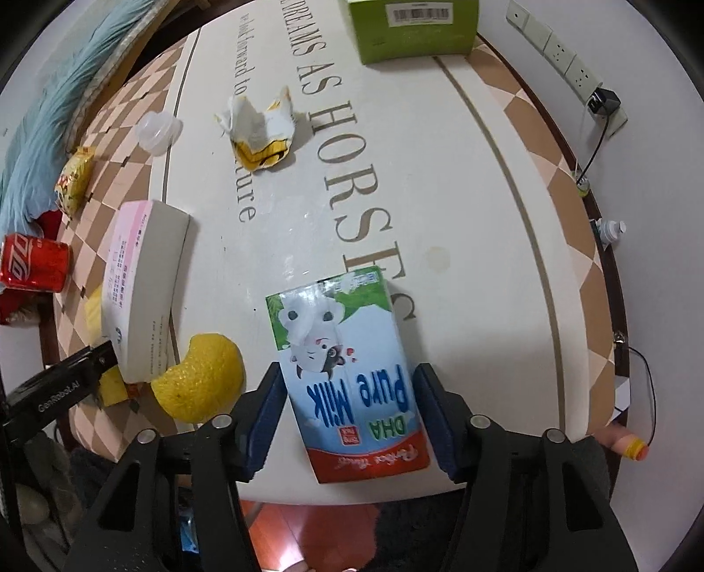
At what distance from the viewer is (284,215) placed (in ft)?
0.465

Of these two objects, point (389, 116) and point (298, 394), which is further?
point (389, 116)

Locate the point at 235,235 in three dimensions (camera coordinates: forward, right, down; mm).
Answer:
(147, -67, -37)

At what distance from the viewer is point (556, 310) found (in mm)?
112

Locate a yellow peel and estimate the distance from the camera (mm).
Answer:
[198,378], 122 mm

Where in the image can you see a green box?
(408,26)

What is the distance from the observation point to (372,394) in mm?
91

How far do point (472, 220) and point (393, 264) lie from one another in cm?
4.7

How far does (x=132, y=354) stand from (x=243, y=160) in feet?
0.463

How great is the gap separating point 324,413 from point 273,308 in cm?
4.4

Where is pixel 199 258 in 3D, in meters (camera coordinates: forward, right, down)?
(0.151, -0.094, -0.025)

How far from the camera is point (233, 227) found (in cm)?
14.7

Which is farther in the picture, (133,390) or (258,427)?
(133,390)

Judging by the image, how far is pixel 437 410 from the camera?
8.1 centimetres

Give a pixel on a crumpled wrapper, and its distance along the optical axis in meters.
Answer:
(260, 128), 0.141 meters

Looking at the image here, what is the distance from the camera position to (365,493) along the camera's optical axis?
4.97 inches

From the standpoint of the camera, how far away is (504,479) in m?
0.047

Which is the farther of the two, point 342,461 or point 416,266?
point 416,266

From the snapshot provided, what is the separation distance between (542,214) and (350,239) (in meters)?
0.108

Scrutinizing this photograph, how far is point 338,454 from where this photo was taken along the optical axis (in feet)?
0.302
